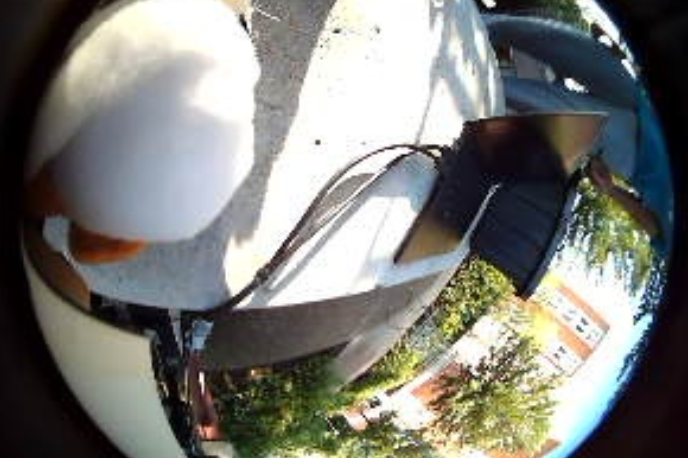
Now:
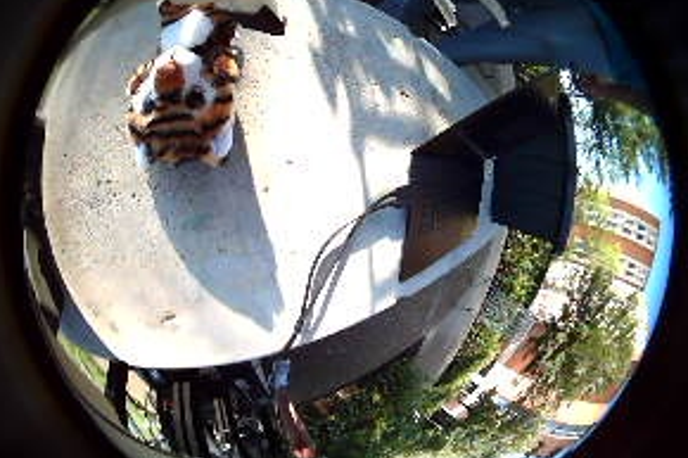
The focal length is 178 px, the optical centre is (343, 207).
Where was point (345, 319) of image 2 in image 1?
[317, 288]
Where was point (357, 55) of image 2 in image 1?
[455, 14]
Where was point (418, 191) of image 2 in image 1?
[458, 163]
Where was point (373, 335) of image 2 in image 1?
[304, 324]
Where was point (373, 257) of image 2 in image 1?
[388, 216]
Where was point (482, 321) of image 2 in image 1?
[404, 345]
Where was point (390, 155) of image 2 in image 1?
[450, 111]
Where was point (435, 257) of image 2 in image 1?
[423, 254]
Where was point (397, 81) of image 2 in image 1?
[472, 58]
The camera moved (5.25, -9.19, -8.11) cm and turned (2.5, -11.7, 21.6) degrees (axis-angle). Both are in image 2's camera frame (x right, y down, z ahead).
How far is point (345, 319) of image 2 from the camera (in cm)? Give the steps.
Match in image 1: (317, 288)
Lens distortion: too large to triangulate
Estimated depth ≈ 29.3 cm
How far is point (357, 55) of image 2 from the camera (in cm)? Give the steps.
Match in image 1: (455, 14)
Lens distortion: too large to triangulate
Estimated depth ≈ 20.1 cm
